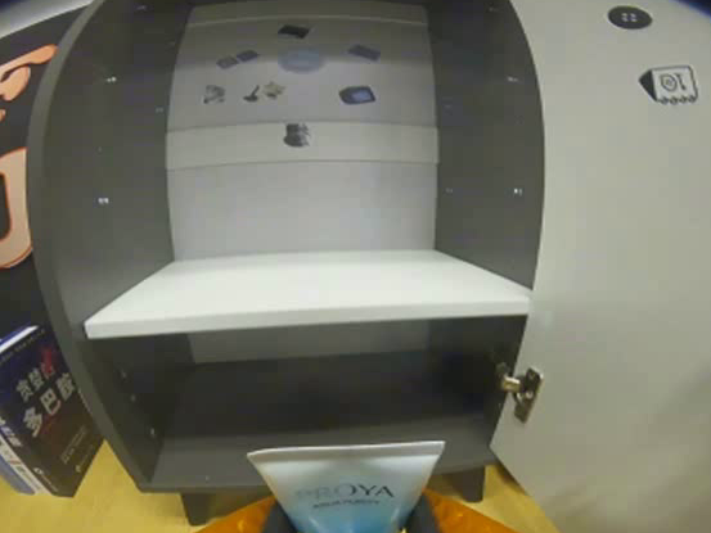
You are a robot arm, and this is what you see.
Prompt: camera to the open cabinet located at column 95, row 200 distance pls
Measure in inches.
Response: 12.1 inches

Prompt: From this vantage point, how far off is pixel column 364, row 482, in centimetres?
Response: 10.8 centimetres

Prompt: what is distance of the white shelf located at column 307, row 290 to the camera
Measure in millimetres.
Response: 360 millimetres

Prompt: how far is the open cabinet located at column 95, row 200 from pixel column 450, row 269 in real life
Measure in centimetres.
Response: 36.8 centimetres

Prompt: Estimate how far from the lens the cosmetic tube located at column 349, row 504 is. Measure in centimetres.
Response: 10.6 centimetres

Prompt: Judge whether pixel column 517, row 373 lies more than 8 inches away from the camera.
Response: Yes

